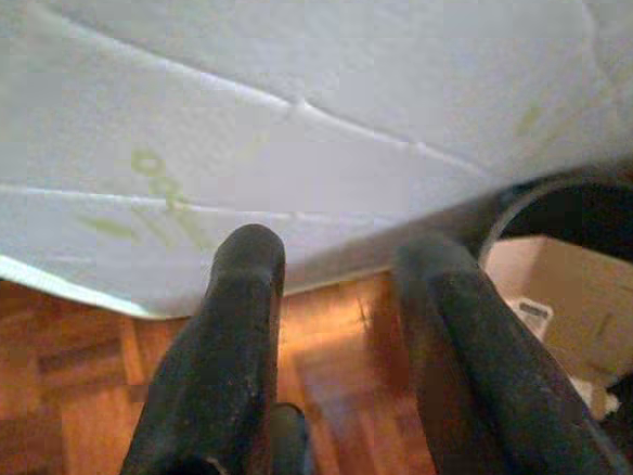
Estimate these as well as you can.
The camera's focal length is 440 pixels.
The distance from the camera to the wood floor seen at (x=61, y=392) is 25.1 in.
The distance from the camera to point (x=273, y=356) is 2.7 in.
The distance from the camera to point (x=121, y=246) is 12.0 in.
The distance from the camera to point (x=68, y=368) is 25.4 in.
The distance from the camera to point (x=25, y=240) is 10.0 in.
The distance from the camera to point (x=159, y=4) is 4.9 in.
